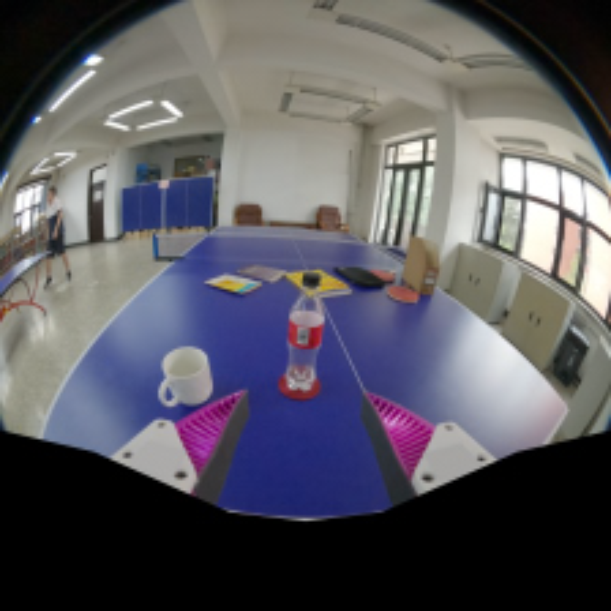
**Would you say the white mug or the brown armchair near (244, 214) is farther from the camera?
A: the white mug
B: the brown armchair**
B

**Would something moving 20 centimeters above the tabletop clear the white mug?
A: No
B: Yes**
B

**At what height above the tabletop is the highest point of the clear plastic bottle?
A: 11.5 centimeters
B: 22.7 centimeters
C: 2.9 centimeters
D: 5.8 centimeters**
B

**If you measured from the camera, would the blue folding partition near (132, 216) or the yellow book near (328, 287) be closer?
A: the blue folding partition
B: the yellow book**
B

